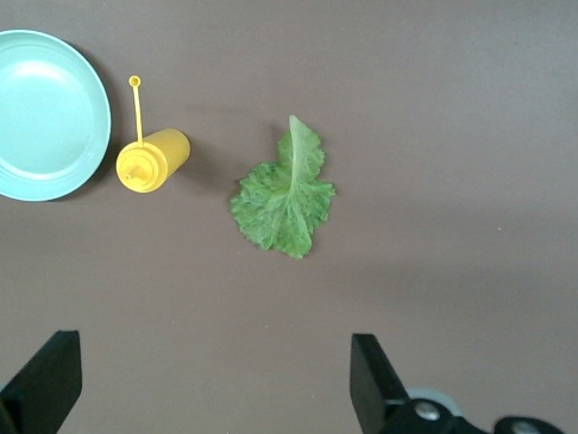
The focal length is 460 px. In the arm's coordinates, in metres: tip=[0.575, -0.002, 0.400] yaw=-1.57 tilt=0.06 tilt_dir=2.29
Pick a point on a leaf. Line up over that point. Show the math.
Leaf: pixel (280, 205)
Where the gripper would land: (252, 175)
Error right in the picture ≈ 0.033 m
Error up in the picture ≈ -0.034 m
Picture right, in the arm's axes = (cos(yaw), sin(yaw)) = (cos(-1.57), sin(-1.57)) = (0.001, -1.000)
Picture up, in the arm's axes = (-sin(yaw), cos(yaw)) = (1.000, 0.001)
Move = error right * picture right + error up * picture up = 0.033 * (0.001, -1.000) + (-0.034) * (1.000, 0.001) = (-0.034, -0.033) m
New position = tip + move = (0.575, -0.002) + (-0.034, -0.033) = (0.541, -0.035) m
Distance to move = sqrt((-0.034)^2 + (-0.033)^2) = 0.047 m
Lined up to begin with (within 0.02 m)? 0.047 >= 0.02, so no
